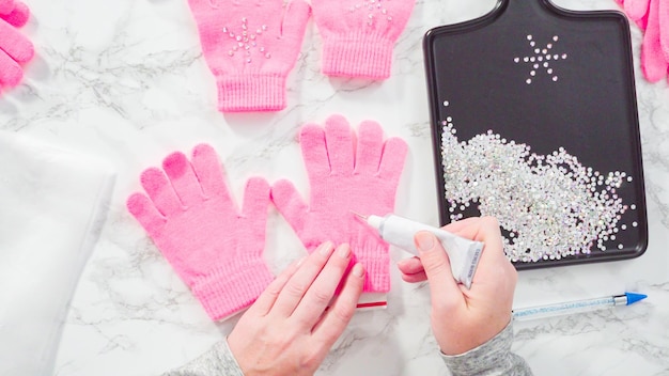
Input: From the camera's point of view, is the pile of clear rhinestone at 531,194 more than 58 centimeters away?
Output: yes
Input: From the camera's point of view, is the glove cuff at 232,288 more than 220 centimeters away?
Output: no
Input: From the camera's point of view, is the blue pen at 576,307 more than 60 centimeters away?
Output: yes
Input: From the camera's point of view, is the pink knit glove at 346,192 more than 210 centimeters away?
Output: no
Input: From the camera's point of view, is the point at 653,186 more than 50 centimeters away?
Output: yes
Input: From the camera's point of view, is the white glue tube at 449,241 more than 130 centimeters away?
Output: no
